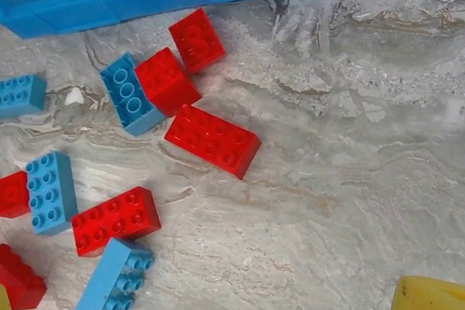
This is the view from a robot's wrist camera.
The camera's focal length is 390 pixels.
the red bricks seen at (213,140) offset left or right	right by 11 mm
depth at the red bricks seen at (213,140)	277 mm
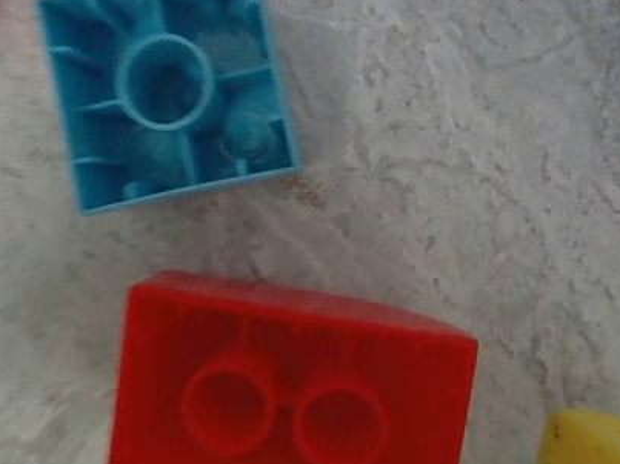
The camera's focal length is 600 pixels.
the upturned blue square brick seen at (166,76) offset left or right	left by 13 mm
depth at the upturned blue square brick seen at (166,76)	92 mm
